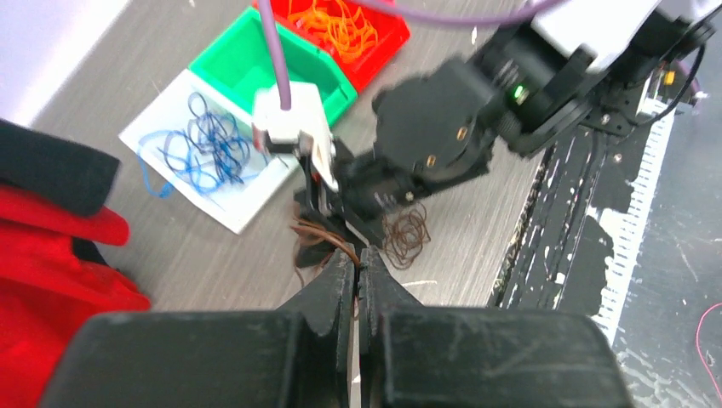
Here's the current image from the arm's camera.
[INFO] depth to the spot at pixel (163, 195): 505 millimeters.
[INFO] farther from lens, the spot at pixel (371, 153) or the spot at pixel (209, 134): The spot at pixel (209, 134).
[INFO] the spot at pixel (203, 350) depth value: 32 millimeters.
[INFO] depth offset the spot at pixel (331, 231) relative to the spot at pixel (590, 338): 257 millimeters.
[INFO] estimated depth of the spot at pixel (524, 100): 245 millimeters.
[INFO] spatial distance the spot at pixel (331, 231) to the spot at pixel (203, 350): 258 millimeters.
